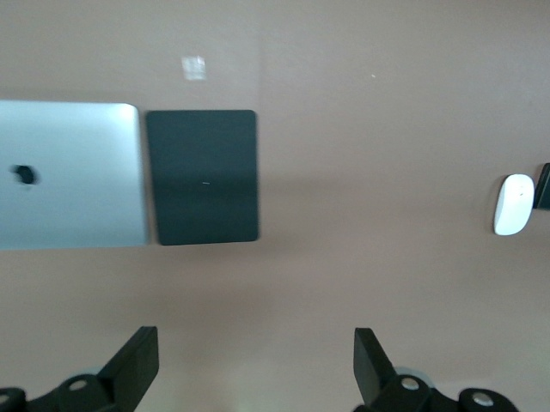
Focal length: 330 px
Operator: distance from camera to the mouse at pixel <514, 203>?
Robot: roughly 22.8 inches
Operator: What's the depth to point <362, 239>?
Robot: roughly 22.7 inches
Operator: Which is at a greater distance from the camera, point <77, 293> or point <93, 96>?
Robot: point <77, 293>
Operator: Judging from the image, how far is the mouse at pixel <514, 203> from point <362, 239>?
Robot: roughly 10.8 inches
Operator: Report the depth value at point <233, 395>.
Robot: roughly 24.8 inches
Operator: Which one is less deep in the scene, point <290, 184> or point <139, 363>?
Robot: point <139, 363>
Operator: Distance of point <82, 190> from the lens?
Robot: roughly 19.0 inches
